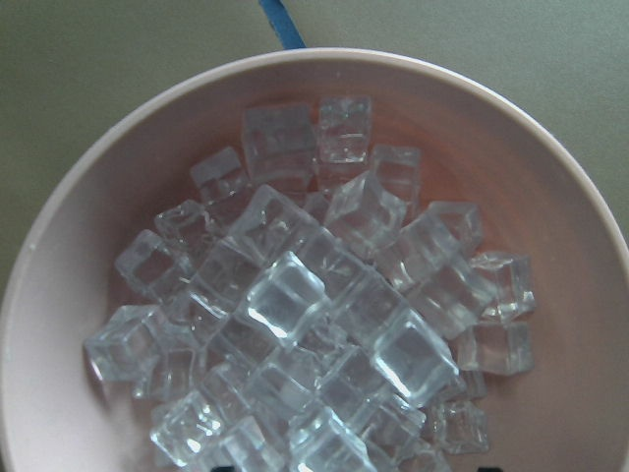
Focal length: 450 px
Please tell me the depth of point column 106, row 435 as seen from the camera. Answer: I'd say 6.9 in.
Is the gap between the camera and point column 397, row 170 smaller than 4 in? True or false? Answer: false
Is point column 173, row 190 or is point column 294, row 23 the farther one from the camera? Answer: It would be point column 294, row 23.
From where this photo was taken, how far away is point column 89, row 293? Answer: I'd estimate 6.6 in.
